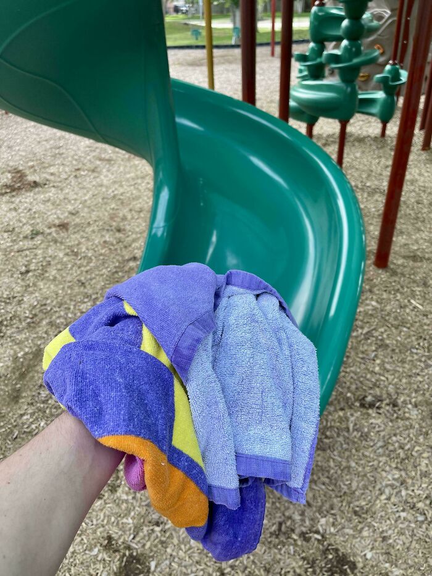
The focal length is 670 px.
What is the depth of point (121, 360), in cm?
69.8
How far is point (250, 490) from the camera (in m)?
0.781
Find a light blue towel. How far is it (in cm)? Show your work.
Location: (255, 398)
Edges: (236, 505), (249, 291)
Span in the image = sqrt((249 - 236)^2 + (505 - 291)^2) = 214 px
Real span ≈ 25.3 cm
Depth = focal length * real span / span in the image = 670 * 25.3 / 214 = 79.2 cm
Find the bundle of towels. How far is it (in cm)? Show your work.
Location: (196, 396)
Edges: (115, 288), (302, 502)
Span in the image = sqrt((302 - 115)^2 + (502 - 288)^2) = 284 px
Real span ≈ 32.6 cm
Depth = focal length * real span / span in the image = 670 * 32.6 / 284 = 76.9 cm
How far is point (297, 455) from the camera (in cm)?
78.9
